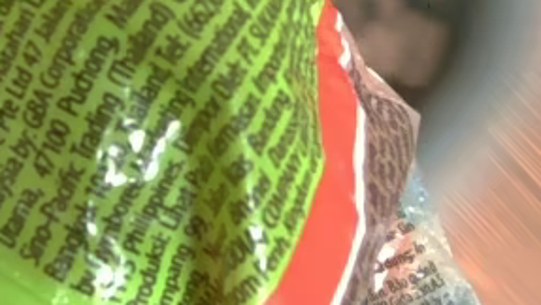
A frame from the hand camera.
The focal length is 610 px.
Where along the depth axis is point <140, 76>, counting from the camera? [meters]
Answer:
0.062m, roughly.
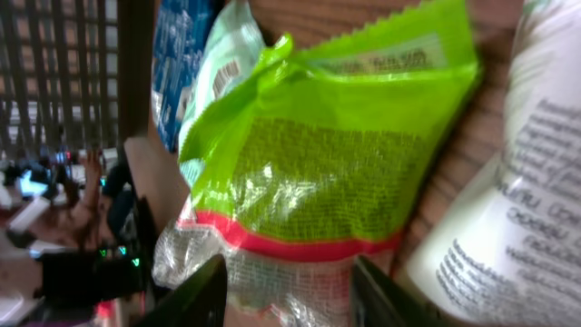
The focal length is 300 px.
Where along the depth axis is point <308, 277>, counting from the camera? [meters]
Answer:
0.104m, roughly.
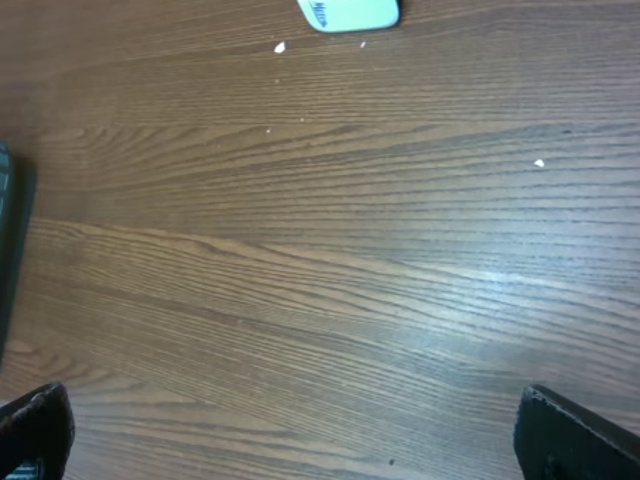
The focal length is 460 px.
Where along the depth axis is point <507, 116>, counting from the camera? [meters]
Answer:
0.378m, roughly.
